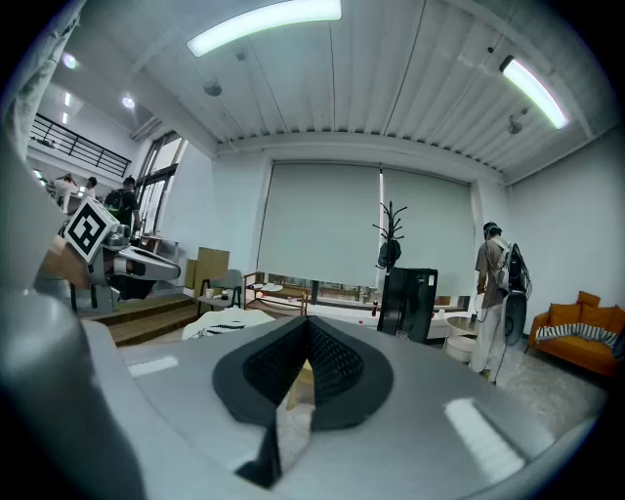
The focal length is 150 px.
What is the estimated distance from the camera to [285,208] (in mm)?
2055

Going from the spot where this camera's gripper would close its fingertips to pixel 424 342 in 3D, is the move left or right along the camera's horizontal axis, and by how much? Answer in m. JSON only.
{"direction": "right", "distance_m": 1.156}

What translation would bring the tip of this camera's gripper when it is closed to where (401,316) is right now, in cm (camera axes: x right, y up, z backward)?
(87.7, -65.2, -108.2)

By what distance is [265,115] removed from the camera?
5.051 feet

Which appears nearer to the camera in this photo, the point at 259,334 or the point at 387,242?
the point at 259,334

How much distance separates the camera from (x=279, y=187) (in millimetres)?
2098

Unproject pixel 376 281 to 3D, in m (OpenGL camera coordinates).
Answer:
(0.853, -0.502, -1.782)

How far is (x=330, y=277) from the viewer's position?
1.880 metres

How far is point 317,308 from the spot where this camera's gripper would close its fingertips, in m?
1.880

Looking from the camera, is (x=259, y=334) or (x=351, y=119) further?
(x=351, y=119)

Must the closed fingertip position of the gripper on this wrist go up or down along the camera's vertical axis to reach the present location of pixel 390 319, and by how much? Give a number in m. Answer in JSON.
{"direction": "down", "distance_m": 0.714}

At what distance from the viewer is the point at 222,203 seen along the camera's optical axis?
2031 millimetres

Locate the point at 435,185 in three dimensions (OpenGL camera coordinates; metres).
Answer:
(1.863, 0.865, -1.737)

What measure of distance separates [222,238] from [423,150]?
3117 millimetres

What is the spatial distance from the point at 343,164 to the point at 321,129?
1.924 ft

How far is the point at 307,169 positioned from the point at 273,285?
1.679 metres

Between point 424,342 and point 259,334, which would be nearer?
point 259,334

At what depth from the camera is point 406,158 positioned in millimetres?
1707

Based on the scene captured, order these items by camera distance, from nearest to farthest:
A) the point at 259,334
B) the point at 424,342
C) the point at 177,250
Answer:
the point at 259,334 → the point at 424,342 → the point at 177,250

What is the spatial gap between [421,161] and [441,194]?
1.903 ft

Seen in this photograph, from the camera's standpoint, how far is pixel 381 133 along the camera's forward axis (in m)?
1.623

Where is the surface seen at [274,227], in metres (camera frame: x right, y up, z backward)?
(-0.504, 0.225, -2.055)

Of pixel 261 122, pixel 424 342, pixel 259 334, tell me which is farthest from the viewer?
pixel 261 122

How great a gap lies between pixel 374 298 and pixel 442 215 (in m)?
1.557

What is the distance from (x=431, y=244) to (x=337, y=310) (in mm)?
1556

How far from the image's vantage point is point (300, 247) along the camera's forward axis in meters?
1.974

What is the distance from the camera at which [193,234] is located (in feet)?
6.836
